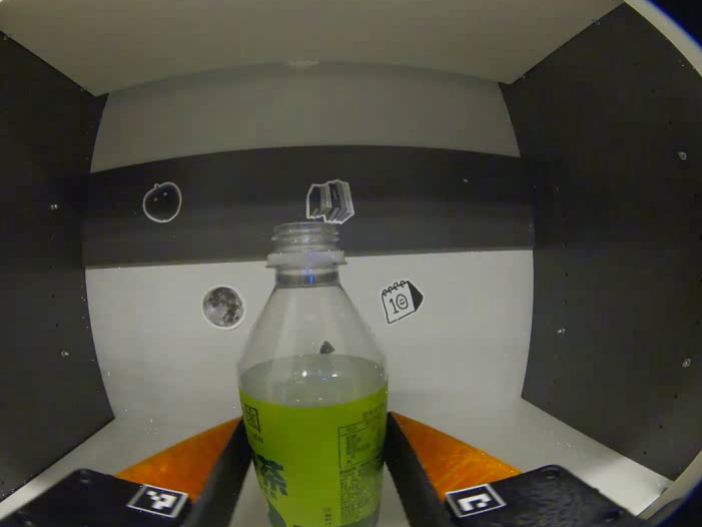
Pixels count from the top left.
| point (338, 175) z distance from camera | 29.3 cm |
| point (450, 227) depth value | 31.0 cm |
| closer one (point (590, 213), point (289, 377)) | point (289, 377) |
| point (579, 197) depth value | 24.3 cm |
| camera depth of point (301, 480) | 9.3 cm |
